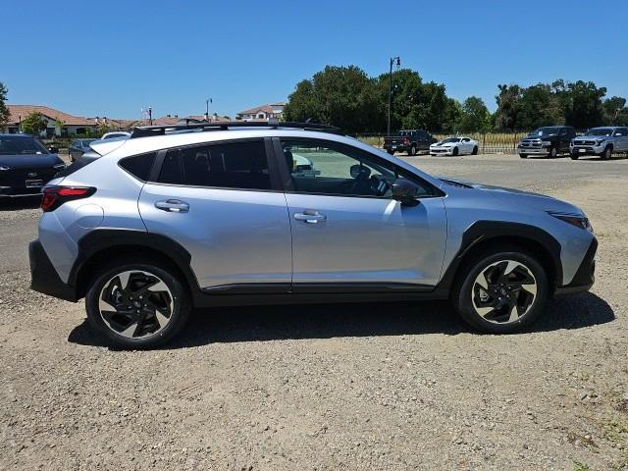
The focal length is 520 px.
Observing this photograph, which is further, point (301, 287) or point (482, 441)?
point (301, 287)

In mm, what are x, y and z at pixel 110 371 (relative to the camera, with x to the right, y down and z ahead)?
(-1459, 974, 3711)

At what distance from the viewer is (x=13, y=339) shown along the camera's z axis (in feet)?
14.0

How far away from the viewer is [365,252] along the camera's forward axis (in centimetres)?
404

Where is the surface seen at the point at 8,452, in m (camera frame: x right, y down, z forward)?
(-1.65, 1.17, 2.79)

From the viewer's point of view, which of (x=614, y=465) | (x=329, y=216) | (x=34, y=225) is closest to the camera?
(x=614, y=465)

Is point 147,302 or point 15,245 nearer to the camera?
point 147,302

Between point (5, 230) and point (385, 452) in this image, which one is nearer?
point (385, 452)

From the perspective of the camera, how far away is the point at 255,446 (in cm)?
285

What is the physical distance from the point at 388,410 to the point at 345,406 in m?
0.26

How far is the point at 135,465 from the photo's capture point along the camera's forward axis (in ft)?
8.82

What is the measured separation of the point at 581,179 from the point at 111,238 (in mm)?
17522

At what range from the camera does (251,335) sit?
14.2 feet

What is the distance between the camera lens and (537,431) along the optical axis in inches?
116

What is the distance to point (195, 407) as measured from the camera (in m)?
3.23

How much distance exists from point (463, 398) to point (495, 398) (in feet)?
0.65

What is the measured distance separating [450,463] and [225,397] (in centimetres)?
145

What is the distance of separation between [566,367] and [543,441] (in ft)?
3.36

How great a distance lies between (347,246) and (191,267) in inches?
47.3

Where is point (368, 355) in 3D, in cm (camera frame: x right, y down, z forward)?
(41, 91, 393)

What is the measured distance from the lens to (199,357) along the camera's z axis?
3918 mm

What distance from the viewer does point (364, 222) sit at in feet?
13.1

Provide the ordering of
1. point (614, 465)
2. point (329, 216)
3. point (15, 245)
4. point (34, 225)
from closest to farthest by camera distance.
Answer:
1. point (614, 465)
2. point (329, 216)
3. point (15, 245)
4. point (34, 225)
